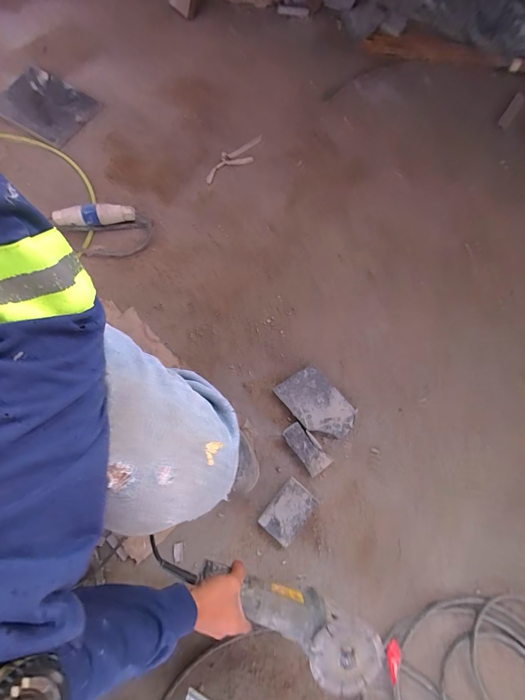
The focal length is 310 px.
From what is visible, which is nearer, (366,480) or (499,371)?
(366,480)

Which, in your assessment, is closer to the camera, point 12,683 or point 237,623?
point 12,683

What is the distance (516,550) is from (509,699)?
0.820ft

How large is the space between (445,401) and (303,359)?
14.11 inches

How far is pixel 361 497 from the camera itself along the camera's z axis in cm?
67.3

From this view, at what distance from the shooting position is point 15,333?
0.16 m

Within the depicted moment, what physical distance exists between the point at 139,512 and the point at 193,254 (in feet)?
2.35

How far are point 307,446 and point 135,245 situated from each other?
2.216 feet

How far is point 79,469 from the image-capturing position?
0.565 ft

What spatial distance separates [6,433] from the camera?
15.5 cm

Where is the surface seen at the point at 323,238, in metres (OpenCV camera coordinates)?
(0.167, -0.308, 0.842)

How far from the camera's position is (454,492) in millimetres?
685

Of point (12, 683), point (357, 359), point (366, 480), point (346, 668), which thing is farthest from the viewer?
point (357, 359)

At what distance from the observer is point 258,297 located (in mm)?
802

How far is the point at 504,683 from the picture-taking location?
57.6cm

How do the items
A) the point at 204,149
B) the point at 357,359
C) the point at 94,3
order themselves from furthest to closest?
the point at 94,3
the point at 204,149
the point at 357,359

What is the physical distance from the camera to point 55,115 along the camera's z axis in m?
0.87

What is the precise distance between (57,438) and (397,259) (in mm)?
862

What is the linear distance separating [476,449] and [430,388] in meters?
0.17

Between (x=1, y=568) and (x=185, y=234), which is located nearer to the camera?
(x=1, y=568)

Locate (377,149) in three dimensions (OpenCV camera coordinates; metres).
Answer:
(0.383, -0.669, 1.020)

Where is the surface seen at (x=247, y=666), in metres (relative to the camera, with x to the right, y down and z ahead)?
(-0.029, 0.605, 0.586)

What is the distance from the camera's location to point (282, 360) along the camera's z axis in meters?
0.76
